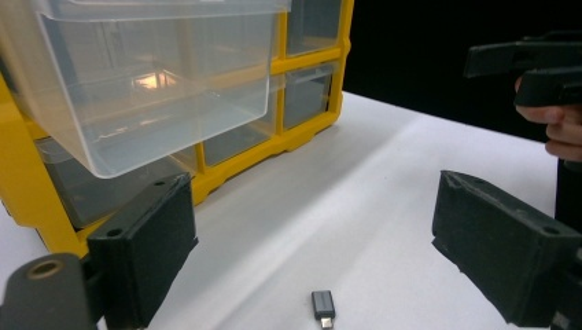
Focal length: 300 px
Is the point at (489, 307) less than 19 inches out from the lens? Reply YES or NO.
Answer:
YES
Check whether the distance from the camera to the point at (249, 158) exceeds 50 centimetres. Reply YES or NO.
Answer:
NO
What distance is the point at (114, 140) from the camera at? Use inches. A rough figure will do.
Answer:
5 inches, roughly.
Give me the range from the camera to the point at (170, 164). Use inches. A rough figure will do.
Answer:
Maybe 11 inches.
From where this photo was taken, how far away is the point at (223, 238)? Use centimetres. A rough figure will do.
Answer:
The point at (223, 238) sits about 26 centimetres away.
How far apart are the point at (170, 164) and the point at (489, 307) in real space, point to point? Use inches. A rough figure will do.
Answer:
About 11 inches, straight-line.
